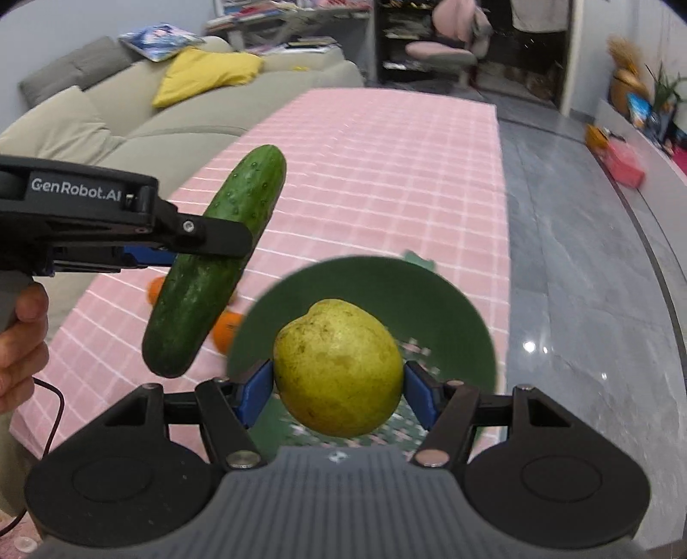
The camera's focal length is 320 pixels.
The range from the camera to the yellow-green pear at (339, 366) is 11.4 cm.
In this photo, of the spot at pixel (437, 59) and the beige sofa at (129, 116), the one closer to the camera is the beige sofa at (129, 116).
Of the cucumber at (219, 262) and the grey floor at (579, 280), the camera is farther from the grey floor.
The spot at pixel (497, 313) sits 32.7 cm from the camera.
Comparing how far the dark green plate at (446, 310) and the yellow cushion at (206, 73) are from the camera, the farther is the yellow cushion.
